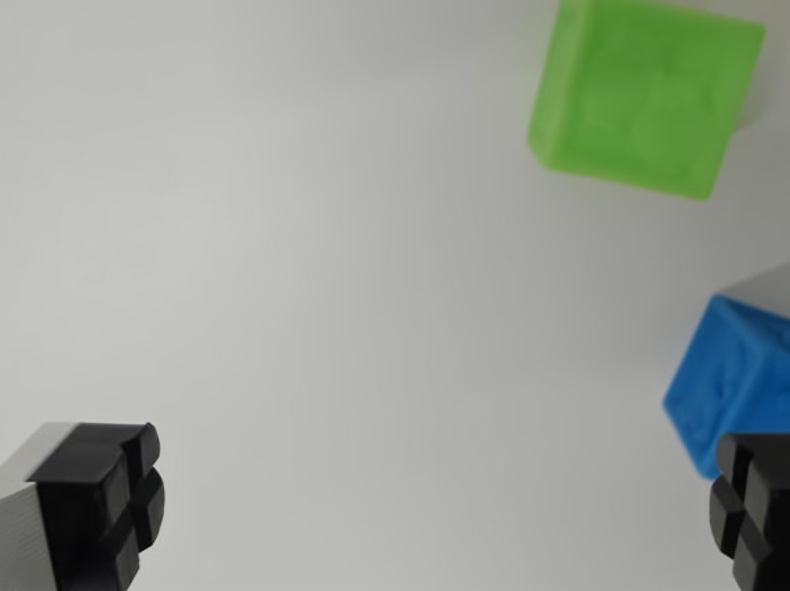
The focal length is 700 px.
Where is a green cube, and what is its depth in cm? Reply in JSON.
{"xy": [648, 77], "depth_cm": 21.2}
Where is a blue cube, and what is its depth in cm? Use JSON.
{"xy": [761, 371], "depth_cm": 24.1}
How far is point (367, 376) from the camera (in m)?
0.300
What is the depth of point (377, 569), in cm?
33.0
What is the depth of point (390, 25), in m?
0.258
